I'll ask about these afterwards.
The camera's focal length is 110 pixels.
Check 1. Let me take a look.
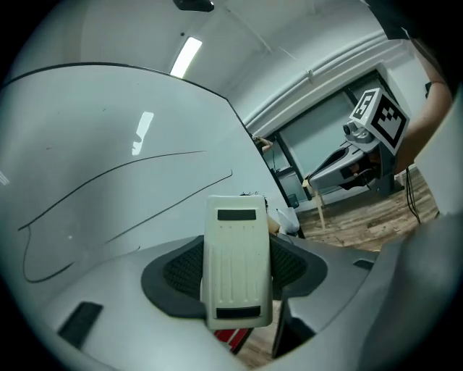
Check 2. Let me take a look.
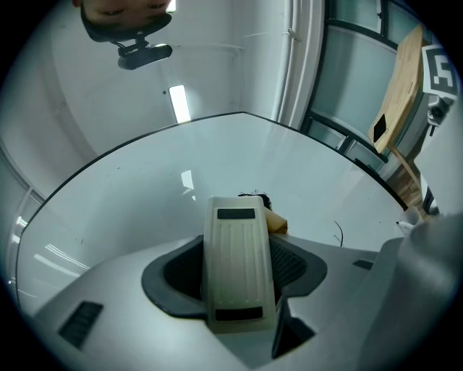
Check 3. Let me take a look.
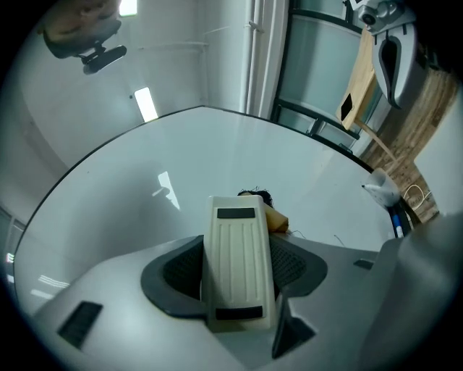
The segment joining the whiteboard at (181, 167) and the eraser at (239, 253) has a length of 16.3 centimetres.
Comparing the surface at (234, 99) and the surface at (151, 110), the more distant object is the surface at (234, 99).
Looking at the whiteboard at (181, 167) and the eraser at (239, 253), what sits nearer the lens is the eraser.
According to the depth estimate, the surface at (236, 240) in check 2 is 7.9 centimetres from the camera.
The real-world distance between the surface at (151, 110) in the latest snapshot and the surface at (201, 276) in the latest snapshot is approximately 171.2 centimetres.
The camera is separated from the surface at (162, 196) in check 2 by 13.8 centimetres.
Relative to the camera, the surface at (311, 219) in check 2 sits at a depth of 12.7 centimetres.
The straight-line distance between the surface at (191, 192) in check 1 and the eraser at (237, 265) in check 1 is 19.5 centimetres.
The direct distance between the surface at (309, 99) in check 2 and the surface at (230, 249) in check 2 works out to 256.6 centimetres.
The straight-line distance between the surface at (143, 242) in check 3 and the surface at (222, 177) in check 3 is 13.7 centimetres.
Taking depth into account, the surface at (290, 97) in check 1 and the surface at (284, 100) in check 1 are 14.6 centimetres apart.
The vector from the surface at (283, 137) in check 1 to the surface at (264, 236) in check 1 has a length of 270.0 centimetres.
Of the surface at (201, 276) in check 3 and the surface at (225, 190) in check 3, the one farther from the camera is the surface at (225, 190) in check 3.
